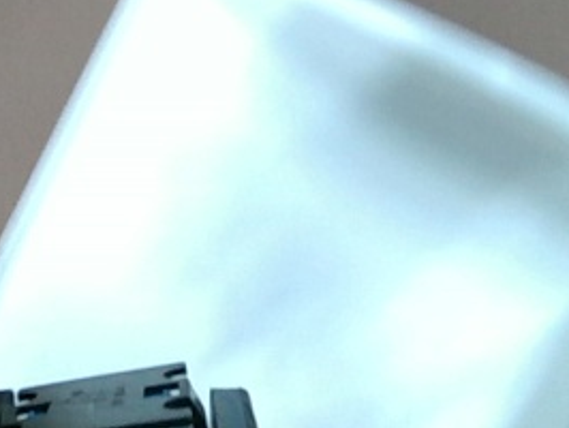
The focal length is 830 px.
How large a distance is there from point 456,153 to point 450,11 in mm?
51

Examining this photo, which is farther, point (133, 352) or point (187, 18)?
point (133, 352)

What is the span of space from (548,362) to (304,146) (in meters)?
0.12

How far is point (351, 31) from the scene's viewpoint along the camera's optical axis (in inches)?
11.57

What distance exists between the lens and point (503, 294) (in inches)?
12.23

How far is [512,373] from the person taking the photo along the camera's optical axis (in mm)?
315

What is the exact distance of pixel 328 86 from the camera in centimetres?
29.6

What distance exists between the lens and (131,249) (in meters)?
0.30

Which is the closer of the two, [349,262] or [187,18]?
[187,18]

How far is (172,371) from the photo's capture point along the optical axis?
0.16 metres

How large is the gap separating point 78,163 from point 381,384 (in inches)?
5.34

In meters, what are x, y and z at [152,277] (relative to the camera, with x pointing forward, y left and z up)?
(0.304, 0.049, -0.023)

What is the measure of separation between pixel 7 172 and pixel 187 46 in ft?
0.26

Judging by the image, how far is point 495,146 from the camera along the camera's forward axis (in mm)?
304

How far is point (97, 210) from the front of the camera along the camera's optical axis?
297mm

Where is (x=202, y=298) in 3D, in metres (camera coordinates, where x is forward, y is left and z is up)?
(0.307, 0.031, -0.030)

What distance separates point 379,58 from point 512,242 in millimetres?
80

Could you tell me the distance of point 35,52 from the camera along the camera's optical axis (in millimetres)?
286

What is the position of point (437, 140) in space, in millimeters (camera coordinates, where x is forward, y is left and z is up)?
(303, -53, 27)
